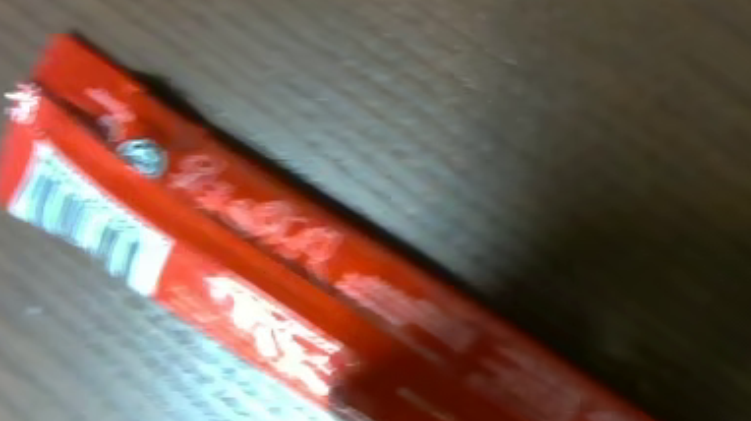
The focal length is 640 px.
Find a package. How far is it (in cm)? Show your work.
Pixel: (215, 235)
Edges: (295, 390), (389, 245)
Apparent size = sqrt((389 - 295)**2 + (390 - 245)**2) = 173 px
True size ~ 3.0 cm
Depth = focal length * true size / apparent size = 640 * 3.0 / 173 = 11.1 cm
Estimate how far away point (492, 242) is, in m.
0.11
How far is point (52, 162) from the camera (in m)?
0.11
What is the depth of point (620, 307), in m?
0.11
